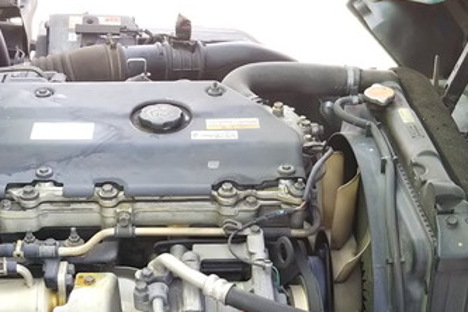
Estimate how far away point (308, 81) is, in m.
1.322
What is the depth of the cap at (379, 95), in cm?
132.0
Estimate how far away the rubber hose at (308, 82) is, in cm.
135.0
